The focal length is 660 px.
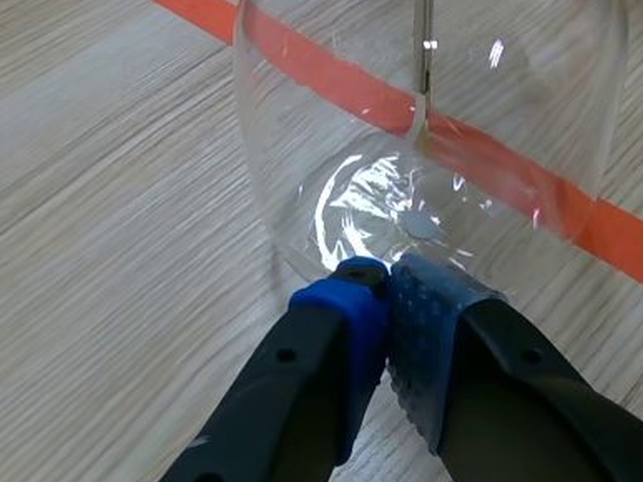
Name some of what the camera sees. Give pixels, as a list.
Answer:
- glass flask (432, 97)

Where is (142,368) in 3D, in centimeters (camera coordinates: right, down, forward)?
(-4.9, 3.5, 17.9)

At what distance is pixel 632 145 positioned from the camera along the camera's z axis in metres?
0.205

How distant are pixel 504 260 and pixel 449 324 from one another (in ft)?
0.239

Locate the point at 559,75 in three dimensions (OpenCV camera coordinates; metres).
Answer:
(0.051, -0.036, 0.140)

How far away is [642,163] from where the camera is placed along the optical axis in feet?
0.657

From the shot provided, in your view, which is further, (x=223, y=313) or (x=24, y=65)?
(x=24, y=65)

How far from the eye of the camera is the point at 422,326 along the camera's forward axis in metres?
0.112

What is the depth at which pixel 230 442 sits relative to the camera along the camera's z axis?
0.238ft

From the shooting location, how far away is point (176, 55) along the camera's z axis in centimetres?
26.4

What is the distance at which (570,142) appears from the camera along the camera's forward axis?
0.502 ft

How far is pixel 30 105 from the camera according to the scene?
0.840 ft

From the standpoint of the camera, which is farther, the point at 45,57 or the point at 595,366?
the point at 45,57

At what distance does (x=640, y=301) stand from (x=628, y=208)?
1.29 inches

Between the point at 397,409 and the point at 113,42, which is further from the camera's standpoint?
the point at 113,42

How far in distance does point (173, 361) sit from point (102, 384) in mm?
20

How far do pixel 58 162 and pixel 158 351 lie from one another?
0.303ft

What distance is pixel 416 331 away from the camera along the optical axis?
0.377 ft
